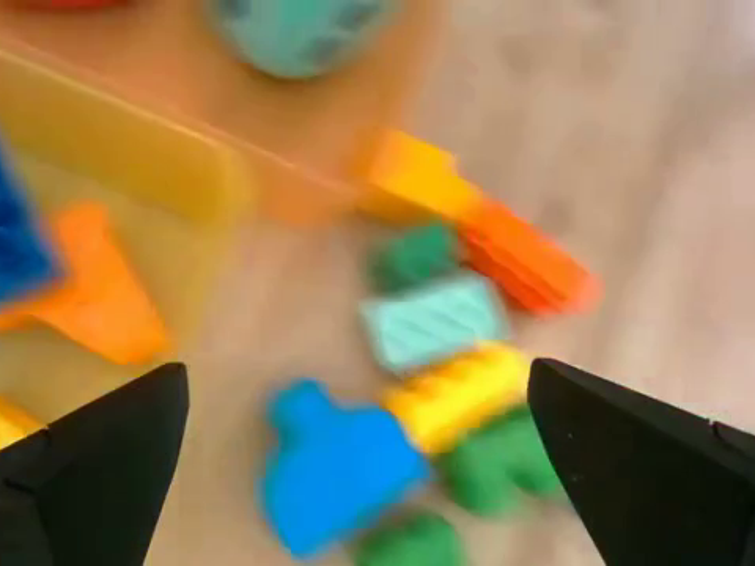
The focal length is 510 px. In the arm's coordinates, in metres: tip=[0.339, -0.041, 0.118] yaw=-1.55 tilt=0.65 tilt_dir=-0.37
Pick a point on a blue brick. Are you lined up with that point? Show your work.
Blue brick: pixel (335, 463)
Where the gripper would land if lowered straight down: (253, 397)
Error right in the picture ≈ 0.027 m
Error up in the picture ≈ -0.026 m
Picture right, in the arm's axes = (cos(yaw), sin(yaw)) = (cos(-1.55), sin(-1.55)) = (0.021, -1.000)
Picture up, in the arm's axes = (-sin(yaw), cos(yaw)) = (1.000, 0.021)
Move = error right × picture right + error up × picture up = 0.027 × (0.021, -1.000) + (-0.026) × (1.000, 0.021) = (-0.025, -0.028) m
New position = tip + move = (0.339, -0.041) + (-0.025, -0.028) = (0.314, -0.069) m
Distance to move = √((-0.025)² + (-0.028)²) = 0.038 m
Lined up (within 0.02 m)? 0.038 ≥ 0.02, so no
